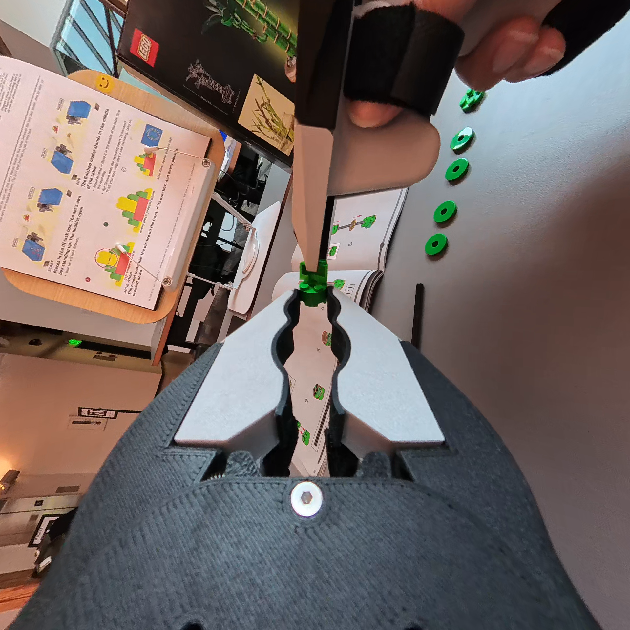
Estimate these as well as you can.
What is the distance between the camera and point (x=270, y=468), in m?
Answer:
around 0.243 m
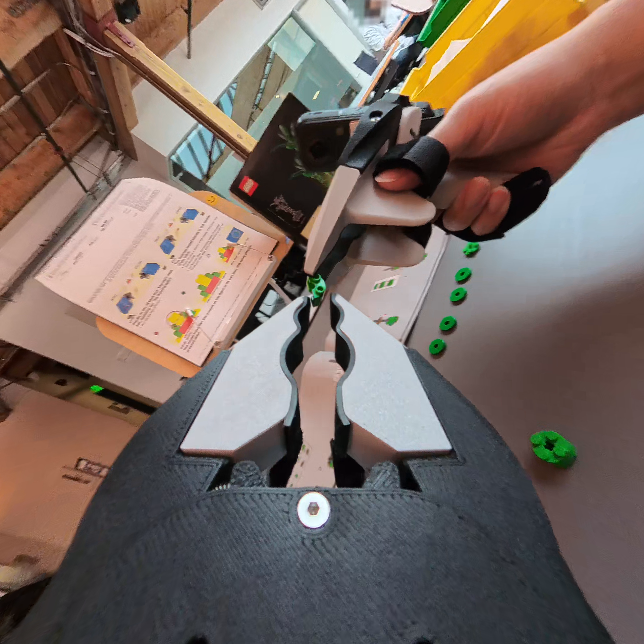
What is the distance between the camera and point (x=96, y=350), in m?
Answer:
around 3.775 m
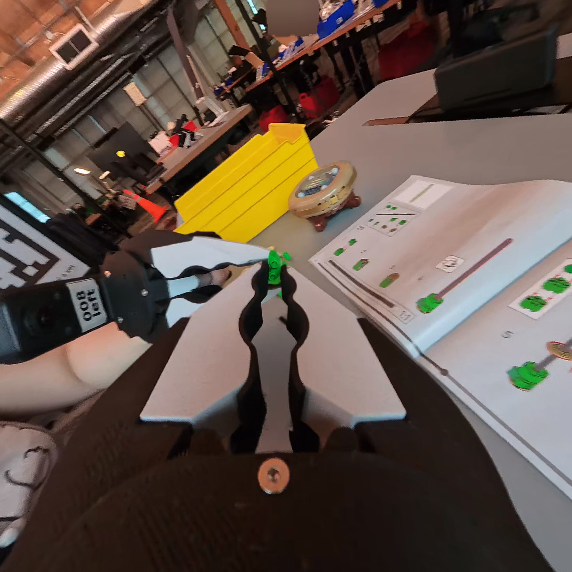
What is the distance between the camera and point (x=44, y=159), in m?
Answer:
around 2.124 m
